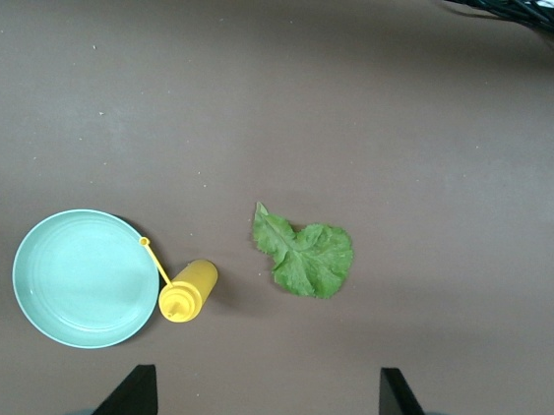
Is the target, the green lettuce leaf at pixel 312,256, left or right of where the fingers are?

right

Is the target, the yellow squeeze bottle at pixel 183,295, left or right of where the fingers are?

left

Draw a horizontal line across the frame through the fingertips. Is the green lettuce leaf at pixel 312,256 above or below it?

above

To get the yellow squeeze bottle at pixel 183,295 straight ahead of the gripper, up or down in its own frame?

down

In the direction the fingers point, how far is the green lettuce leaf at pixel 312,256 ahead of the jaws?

40 cm

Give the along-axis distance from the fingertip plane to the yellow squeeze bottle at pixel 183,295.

25 cm

